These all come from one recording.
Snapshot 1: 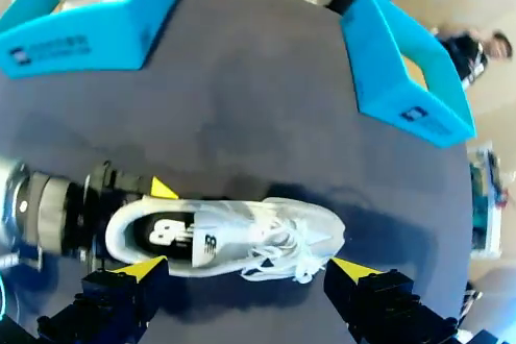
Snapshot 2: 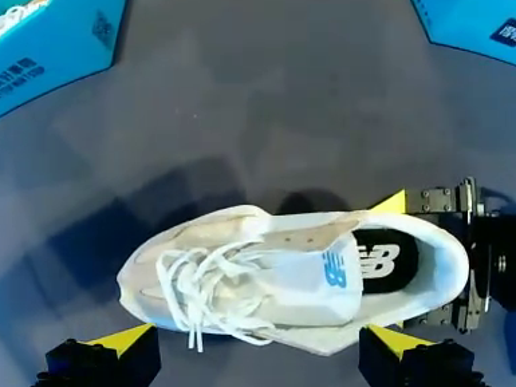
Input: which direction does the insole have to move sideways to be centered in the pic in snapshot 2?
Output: left
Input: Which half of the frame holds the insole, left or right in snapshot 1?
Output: left
